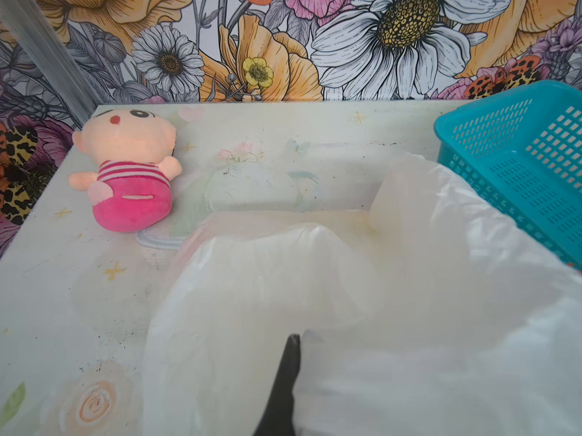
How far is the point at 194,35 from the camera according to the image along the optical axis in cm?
43.7

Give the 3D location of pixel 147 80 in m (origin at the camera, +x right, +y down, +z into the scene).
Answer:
(-0.287, -0.260, 0.500)

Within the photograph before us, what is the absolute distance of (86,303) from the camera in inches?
11.91

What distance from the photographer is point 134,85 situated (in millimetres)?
508

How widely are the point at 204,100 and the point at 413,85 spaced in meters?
0.455

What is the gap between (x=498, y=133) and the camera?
0.382m

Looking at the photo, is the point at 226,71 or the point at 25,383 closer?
the point at 25,383

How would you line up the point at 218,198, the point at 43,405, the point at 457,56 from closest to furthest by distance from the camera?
the point at 43,405
the point at 218,198
the point at 457,56

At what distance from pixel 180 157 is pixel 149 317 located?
244 millimetres

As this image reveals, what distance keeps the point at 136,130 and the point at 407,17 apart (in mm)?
476

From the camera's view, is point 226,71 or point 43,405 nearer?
point 43,405

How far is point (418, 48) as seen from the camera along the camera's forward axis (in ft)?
1.490

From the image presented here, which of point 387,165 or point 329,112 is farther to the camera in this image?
point 329,112

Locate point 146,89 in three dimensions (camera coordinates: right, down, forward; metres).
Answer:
(-0.297, -0.250, 0.514)

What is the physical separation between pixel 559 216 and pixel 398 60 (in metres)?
0.373

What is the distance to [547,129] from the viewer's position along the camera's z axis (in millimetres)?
382

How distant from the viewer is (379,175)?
0.404 meters

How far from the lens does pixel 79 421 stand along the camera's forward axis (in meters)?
0.248

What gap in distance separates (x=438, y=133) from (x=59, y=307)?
0.500m

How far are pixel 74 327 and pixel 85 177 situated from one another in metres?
0.166

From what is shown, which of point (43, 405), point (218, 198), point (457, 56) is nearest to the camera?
point (43, 405)

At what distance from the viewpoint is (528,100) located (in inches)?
14.33

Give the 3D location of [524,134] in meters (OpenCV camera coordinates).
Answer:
(0.410, -0.137, 0.405)
